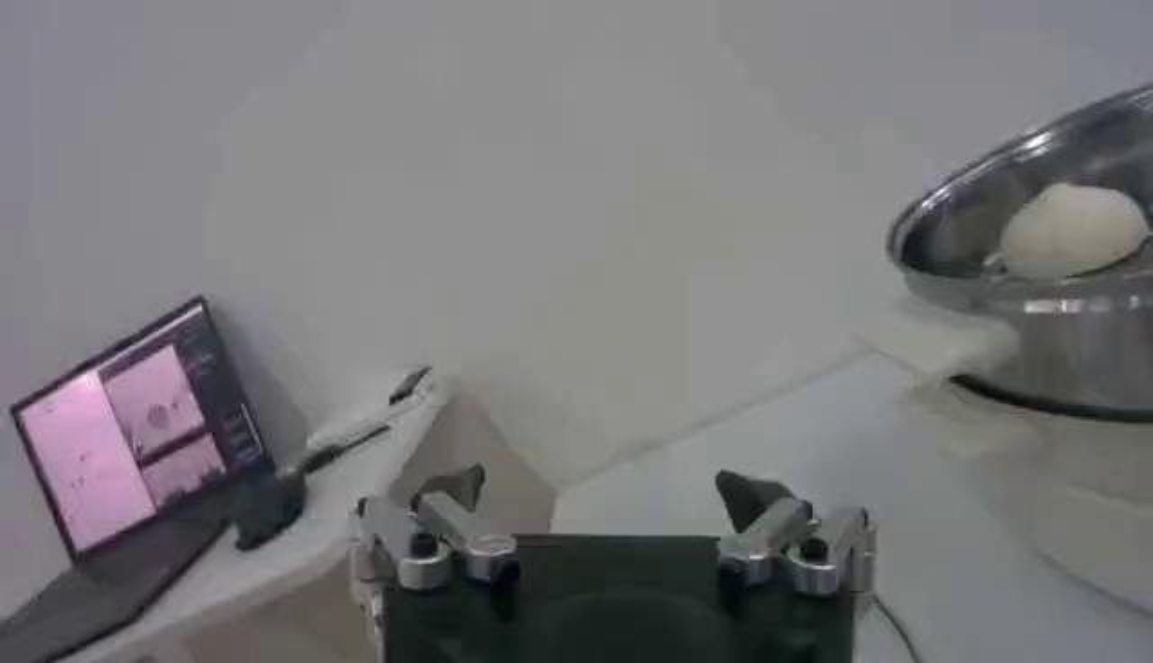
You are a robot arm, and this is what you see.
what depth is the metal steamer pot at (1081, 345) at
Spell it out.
ten inches

